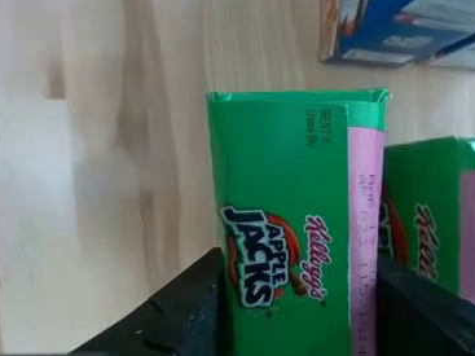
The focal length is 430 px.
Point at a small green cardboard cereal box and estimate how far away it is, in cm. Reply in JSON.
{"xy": [297, 141], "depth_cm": 8.6}
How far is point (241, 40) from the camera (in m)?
0.212
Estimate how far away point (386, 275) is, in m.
0.087
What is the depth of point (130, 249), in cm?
24.7
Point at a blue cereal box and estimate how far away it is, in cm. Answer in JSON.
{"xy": [400, 12], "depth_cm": 15.1}
